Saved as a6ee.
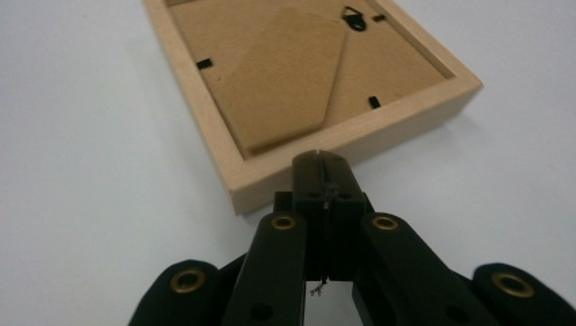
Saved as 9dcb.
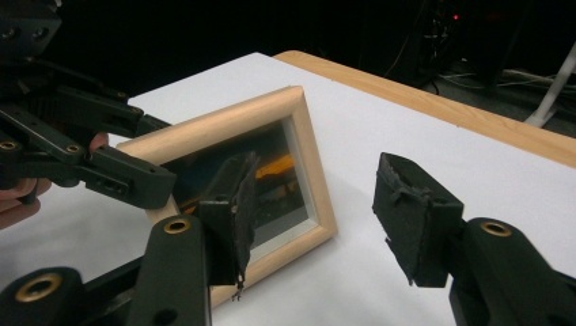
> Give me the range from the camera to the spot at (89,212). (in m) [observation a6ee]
0.121 m
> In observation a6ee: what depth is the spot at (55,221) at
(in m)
0.118 m
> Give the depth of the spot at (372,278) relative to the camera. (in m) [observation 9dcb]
0.218 m
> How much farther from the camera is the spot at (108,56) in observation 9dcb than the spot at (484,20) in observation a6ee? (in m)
0.630 m
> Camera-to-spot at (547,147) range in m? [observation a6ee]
0.156 m
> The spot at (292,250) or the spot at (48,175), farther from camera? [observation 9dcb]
The spot at (292,250)
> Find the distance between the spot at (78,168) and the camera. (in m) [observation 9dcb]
0.139 m
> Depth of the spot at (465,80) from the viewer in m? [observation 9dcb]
1.754 m
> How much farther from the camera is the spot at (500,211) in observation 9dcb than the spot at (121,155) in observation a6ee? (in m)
0.122 m
